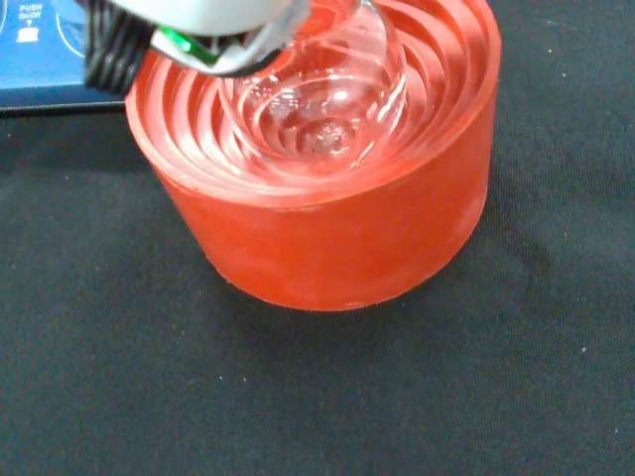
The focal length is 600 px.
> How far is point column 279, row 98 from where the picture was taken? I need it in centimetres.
roughly 15.1 cm
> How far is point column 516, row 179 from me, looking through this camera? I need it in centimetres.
roughly 18.0 cm
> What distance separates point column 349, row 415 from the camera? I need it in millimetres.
roughly 149 mm
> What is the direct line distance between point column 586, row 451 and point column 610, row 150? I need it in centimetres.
roughly 9.0 cm
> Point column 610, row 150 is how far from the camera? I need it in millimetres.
roughly 180 mm
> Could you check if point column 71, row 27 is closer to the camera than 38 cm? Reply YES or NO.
YES
